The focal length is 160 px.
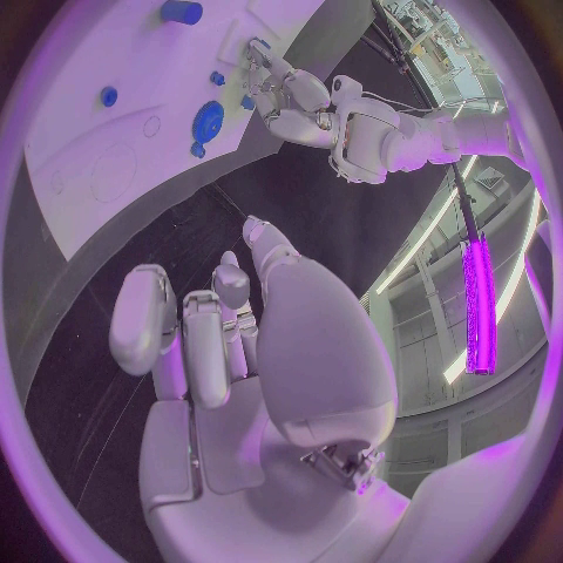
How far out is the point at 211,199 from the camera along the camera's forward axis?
817 mm

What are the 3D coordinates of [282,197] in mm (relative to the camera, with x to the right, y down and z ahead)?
(41, -417, 945)

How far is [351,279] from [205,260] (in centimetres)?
102.1

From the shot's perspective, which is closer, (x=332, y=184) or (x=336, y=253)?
(x=332, y=184)

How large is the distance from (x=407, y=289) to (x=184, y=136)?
314.5 cm

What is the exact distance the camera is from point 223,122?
0.230 m

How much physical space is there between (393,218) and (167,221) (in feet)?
4.535

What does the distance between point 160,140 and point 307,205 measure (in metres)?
0.914

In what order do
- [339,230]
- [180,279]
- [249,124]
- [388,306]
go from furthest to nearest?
1. [388,306]
2. [339,230]
3. [180,279]
4. [249,124]

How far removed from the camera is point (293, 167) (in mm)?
853

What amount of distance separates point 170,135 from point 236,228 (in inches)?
29.38

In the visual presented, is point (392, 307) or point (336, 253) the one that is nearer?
point (336, 253)

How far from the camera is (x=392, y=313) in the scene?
2.241 meters

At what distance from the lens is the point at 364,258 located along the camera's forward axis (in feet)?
3.438

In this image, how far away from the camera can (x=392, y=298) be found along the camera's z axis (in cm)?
229.9

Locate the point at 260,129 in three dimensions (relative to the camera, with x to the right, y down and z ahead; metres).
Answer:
(-0.042, -0.347, 0.374)

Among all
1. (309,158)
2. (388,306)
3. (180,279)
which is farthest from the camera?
(388,306)

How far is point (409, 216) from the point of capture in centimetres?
85.4

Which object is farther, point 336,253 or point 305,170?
point 336,253

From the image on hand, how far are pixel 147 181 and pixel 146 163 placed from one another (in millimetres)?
27

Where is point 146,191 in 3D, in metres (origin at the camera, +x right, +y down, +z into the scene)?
(-0.194, -0.106, 0.175)

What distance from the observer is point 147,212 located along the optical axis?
0.207 m

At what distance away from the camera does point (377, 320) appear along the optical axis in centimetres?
177.3
